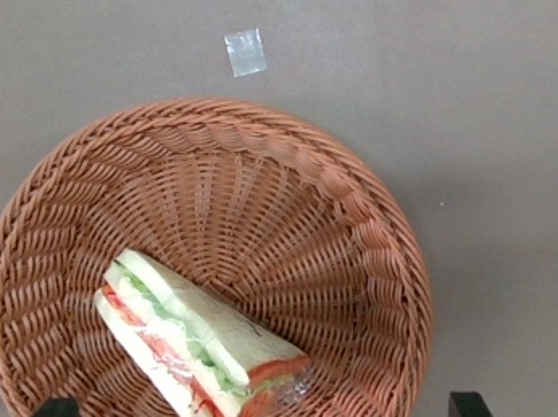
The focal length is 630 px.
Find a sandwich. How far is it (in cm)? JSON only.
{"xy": [199, 346], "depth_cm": 36.4}
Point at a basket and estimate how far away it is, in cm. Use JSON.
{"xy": [60, 264], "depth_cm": 44.7}
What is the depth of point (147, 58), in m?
0.45
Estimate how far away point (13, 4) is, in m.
0.44
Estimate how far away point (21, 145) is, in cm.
45.4
